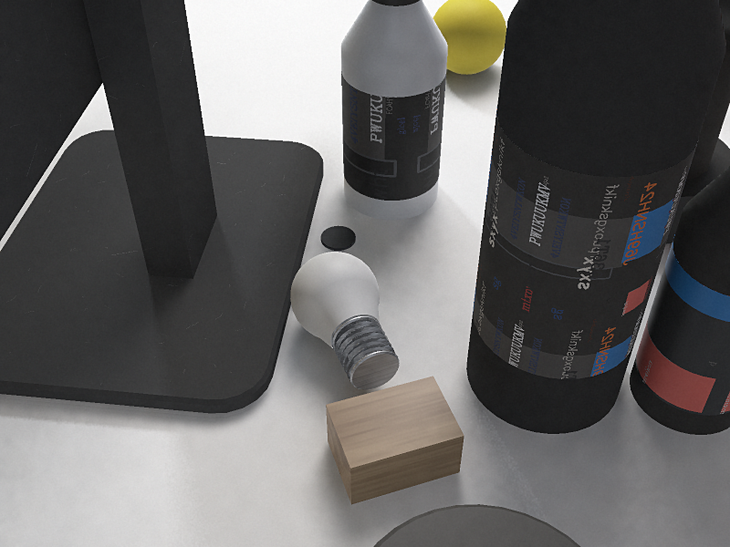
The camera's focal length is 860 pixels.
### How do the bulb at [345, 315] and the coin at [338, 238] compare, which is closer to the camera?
The bulb.

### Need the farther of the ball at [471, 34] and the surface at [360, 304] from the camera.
The ball at [471, 34].

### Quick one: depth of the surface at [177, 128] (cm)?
~42.3 cm.

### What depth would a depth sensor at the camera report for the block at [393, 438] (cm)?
~37.1 cm.

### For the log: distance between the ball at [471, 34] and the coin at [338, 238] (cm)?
~19.9 cm.

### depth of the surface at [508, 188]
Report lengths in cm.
~33.2 cm.

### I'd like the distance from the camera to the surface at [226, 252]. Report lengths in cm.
~48.5 cm.

